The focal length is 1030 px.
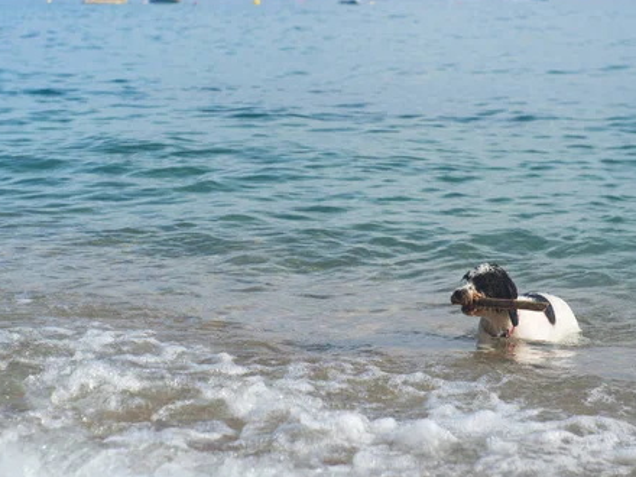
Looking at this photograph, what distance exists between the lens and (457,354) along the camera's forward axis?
6.75m

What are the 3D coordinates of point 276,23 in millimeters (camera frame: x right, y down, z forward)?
(-2802, -14618, 70352)

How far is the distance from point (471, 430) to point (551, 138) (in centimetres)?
1268

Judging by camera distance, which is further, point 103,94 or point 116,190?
point 103,94

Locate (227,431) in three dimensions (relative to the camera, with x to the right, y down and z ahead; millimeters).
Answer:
(-458, 978, 5249)

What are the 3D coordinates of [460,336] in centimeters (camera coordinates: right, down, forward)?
(101, 70, 734)

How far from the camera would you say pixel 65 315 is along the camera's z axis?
7.48 m

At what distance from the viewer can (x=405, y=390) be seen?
19.4 ft

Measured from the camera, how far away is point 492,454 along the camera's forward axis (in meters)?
4.92

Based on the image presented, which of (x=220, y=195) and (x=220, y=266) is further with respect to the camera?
(x=220, y=195)

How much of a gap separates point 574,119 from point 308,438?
15529 millimetres

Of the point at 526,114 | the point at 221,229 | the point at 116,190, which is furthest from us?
the point at 526,114

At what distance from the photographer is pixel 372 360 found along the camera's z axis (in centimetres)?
655

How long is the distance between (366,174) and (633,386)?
27.1 ft

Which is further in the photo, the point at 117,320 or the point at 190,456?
the point at 117,320

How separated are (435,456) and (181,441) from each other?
124 cm

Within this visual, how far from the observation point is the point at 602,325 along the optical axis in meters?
7.66

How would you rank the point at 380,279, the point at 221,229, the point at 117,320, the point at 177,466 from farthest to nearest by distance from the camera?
the point at 221,229 → the point at 380,279 → the point at 117,320 → the point at 177,466

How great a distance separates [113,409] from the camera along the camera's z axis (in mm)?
5528

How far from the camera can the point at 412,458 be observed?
4.88 metres

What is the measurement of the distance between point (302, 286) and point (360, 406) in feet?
10.2

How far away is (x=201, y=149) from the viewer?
1593 cm

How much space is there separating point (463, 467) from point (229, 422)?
1.29m
